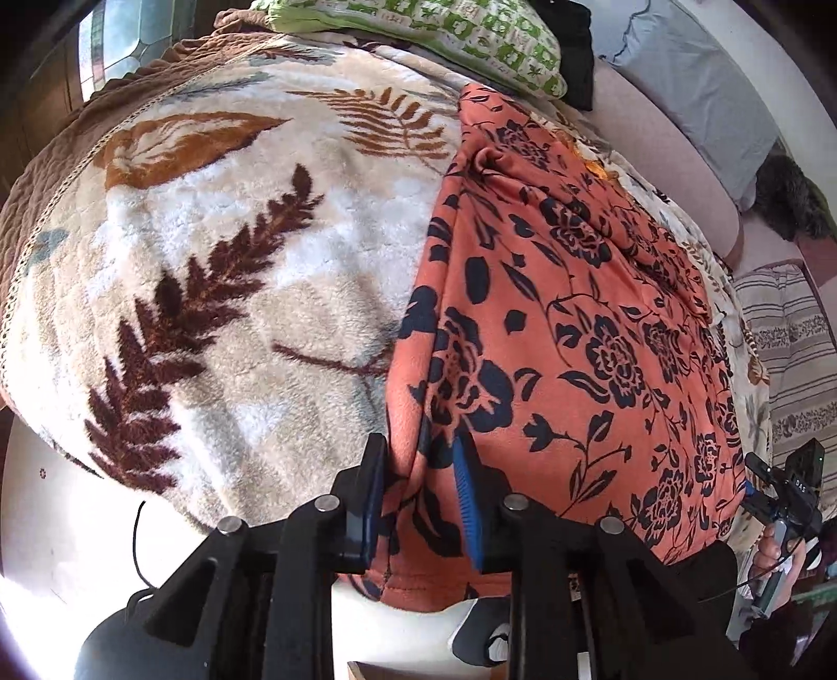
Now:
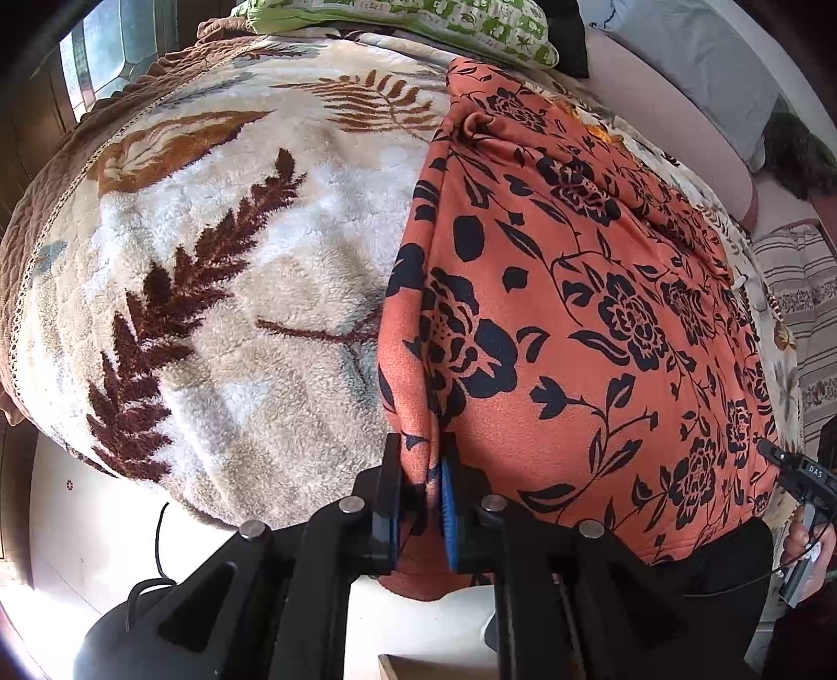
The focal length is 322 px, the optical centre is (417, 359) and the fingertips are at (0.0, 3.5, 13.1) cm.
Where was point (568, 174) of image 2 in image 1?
[568, 216]
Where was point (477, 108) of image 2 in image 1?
[488, 142]
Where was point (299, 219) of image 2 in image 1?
[316, 245]
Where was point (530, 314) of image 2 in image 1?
[526, 356]
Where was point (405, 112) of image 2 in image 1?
[418, 137]
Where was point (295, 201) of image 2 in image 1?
[312, 224]
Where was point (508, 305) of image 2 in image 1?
[508, 347]
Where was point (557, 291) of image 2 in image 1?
[551, 333]
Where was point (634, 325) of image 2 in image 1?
[616, 365]
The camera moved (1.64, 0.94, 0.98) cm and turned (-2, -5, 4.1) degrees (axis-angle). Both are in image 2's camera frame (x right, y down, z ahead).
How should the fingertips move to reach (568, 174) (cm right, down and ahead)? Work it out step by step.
Match in image 1: (568, 216)
Lens distortion: too large to triangulate
Estimated depth ≈ 19.3 cm
Right of the camera ≈ 11.4 cm
Down from the camera ≈ -14.0 cm
From the fingertips = (right, down, depth) - fingertips = (11.4, -14.0, 19.3) - (0.0, 3.5, 13.1) = (11.4, -17.5, 6.2) cm
Between the fingers? no
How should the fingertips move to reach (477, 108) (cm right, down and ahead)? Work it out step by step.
Match in image 1: (488, 142)
Lens distortion: too large to triangulate
Estimated depth ≈ 19.7 cm
Right of the camera ≈ 4.8 cm
Down from the camera ≈ -20.3 cm
From the fingertips = (right, down, depth) - fingertips = (4.8, -20.3, 19.7) - (0.0, 3.5, 13.1) = (4.8, -23.8, 6.6) cm
Between the fingers? no
